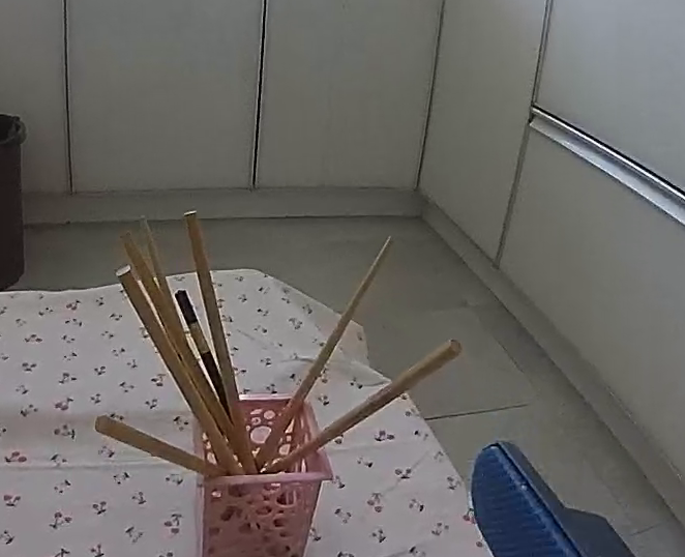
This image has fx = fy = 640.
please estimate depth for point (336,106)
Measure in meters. 1.4
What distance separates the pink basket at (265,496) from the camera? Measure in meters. 0.4
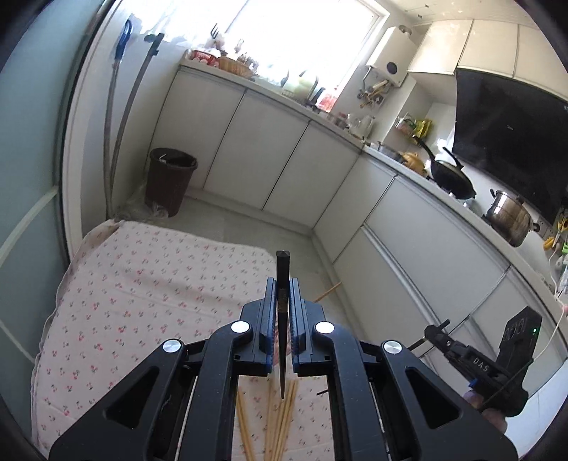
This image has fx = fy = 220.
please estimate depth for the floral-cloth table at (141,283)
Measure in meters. 0.4
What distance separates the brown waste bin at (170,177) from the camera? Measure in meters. 0.9
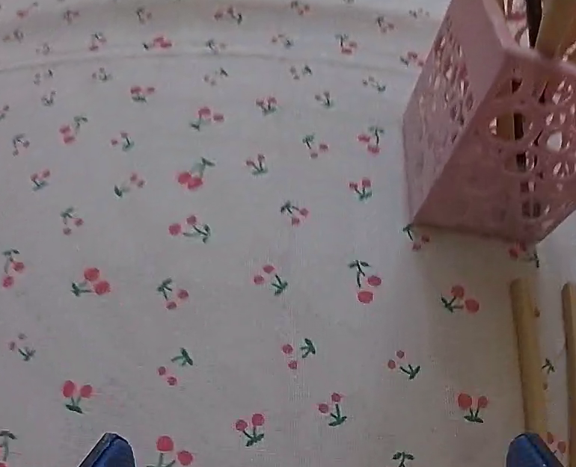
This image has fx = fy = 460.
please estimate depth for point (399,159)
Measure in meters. 0.2
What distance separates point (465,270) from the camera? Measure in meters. 0.2
